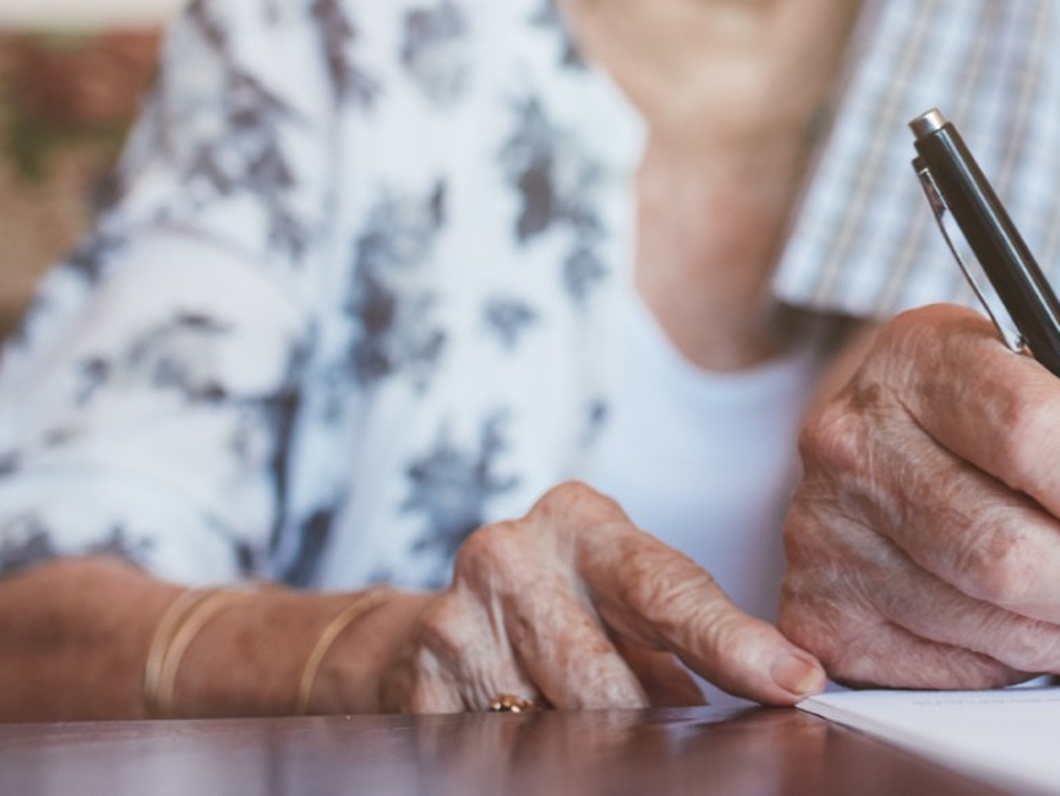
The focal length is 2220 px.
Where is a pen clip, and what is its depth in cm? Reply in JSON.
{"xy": [963, 261], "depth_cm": 48.1}
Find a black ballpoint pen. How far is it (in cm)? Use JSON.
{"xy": [1022, 292], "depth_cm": 46.5}
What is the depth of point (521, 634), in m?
0.521
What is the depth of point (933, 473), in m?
0.476
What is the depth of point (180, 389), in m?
0.718
